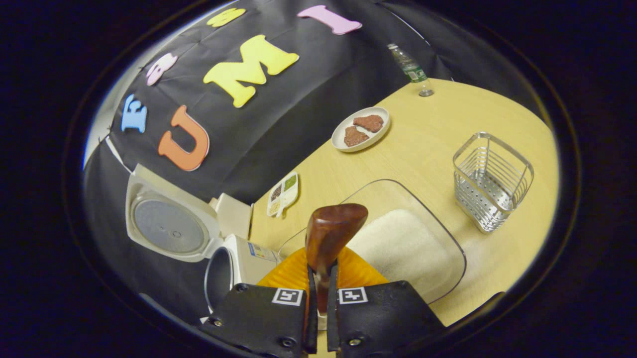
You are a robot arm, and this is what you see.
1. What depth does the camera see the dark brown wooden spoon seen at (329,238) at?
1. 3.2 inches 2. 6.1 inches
1
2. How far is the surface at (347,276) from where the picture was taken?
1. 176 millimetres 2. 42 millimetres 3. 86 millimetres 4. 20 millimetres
3
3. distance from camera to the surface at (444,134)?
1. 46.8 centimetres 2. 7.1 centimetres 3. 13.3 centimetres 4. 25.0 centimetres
4
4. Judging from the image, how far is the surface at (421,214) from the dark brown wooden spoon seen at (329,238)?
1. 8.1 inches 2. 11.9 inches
1
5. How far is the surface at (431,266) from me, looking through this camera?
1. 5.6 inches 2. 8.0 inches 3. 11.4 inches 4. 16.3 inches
1
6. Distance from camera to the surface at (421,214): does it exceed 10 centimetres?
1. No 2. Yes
2
